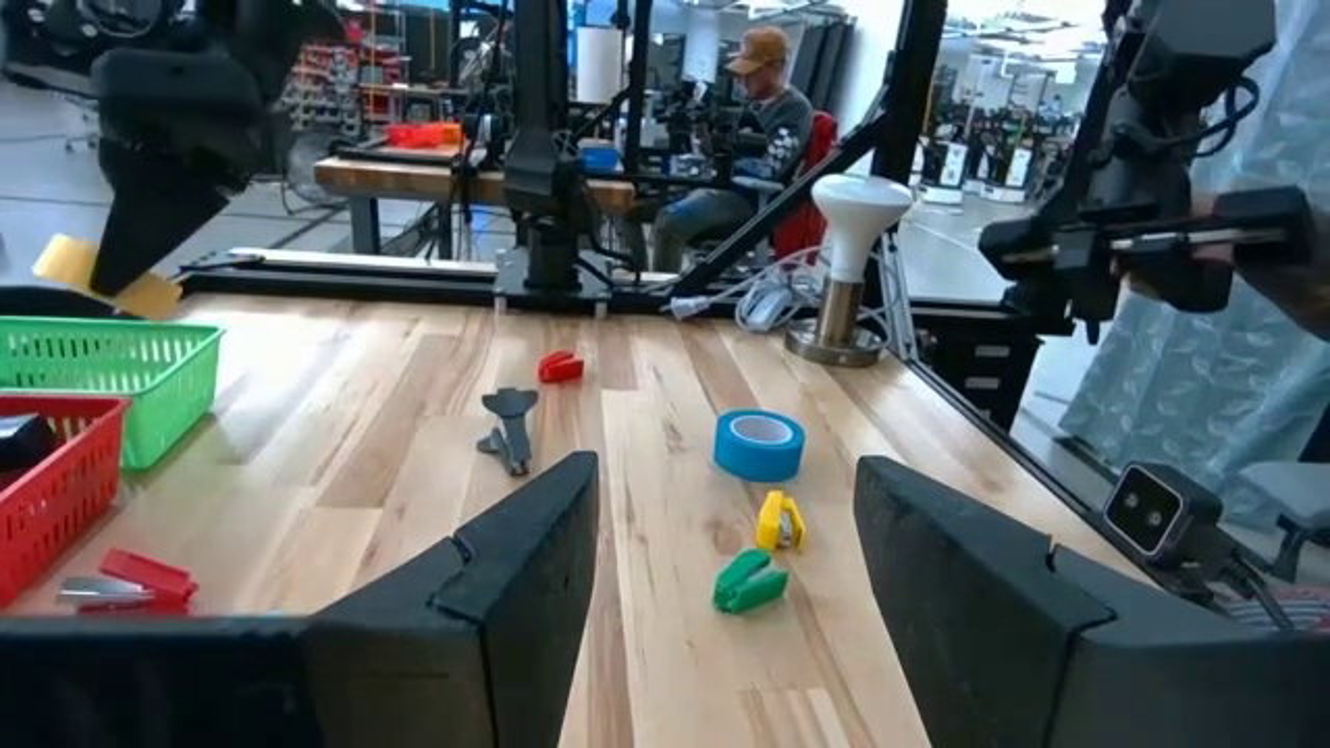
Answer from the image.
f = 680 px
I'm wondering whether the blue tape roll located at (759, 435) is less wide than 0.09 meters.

Yes.

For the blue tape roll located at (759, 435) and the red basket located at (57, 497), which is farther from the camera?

The blue tape roll.

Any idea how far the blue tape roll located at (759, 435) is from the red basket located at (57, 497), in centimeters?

39 centimeters.

